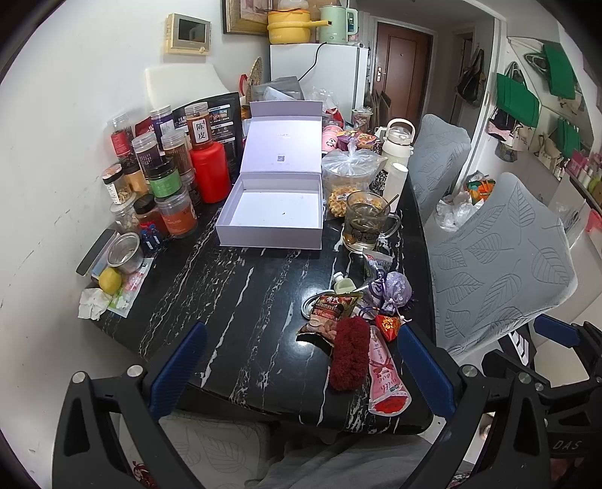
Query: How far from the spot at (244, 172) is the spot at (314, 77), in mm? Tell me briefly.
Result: Best guess: 805 millimeters.
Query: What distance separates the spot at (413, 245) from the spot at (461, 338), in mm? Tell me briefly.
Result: About 286 millimeters, straight-line.
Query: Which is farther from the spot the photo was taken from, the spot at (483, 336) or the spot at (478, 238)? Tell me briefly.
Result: The spot at (478, 238), I'd say.
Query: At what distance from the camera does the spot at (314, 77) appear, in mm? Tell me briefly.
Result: Looks like 936 millimeters.
